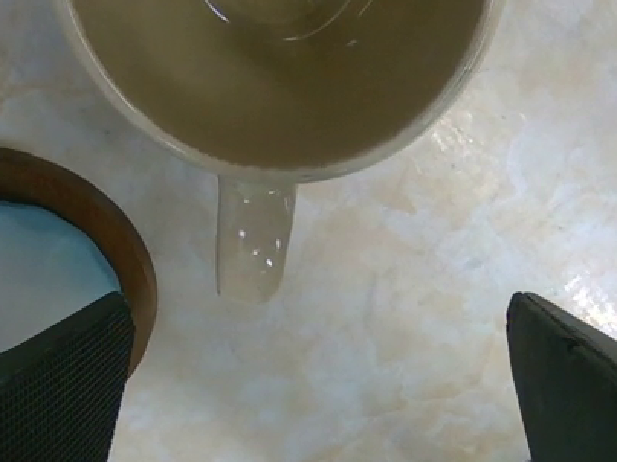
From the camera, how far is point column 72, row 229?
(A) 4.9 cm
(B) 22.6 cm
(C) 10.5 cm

B

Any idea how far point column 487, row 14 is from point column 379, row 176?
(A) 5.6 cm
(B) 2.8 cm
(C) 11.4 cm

C

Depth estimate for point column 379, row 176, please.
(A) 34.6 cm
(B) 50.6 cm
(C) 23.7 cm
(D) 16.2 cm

C

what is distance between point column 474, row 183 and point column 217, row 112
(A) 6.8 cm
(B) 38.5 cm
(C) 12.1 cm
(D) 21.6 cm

C

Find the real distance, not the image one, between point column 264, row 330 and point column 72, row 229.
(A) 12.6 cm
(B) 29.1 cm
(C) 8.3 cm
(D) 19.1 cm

C

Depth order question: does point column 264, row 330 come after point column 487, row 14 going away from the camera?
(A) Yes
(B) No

A

